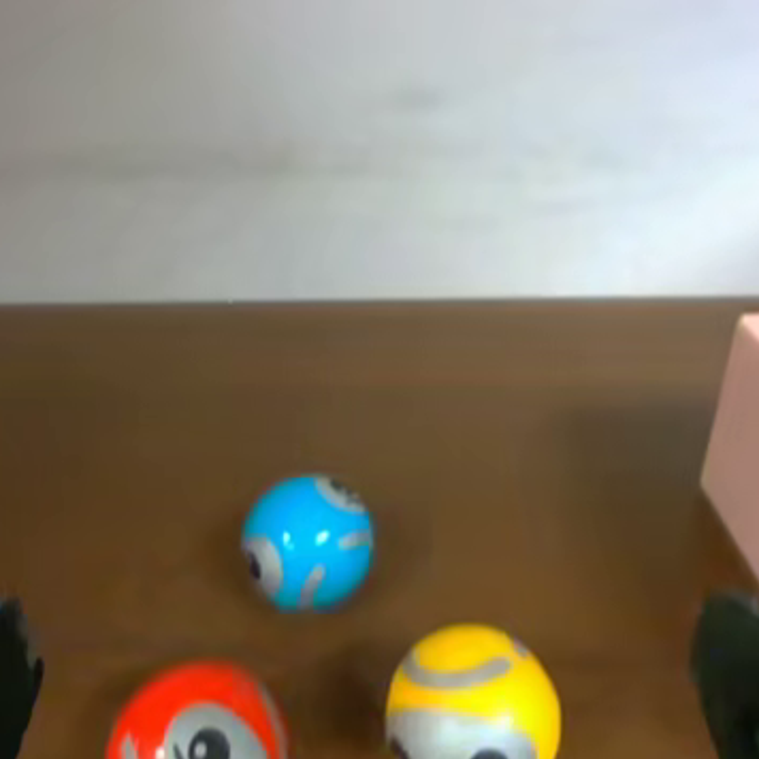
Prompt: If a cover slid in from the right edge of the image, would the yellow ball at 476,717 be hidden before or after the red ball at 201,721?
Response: before

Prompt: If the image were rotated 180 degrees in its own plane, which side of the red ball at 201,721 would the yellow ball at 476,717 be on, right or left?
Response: left

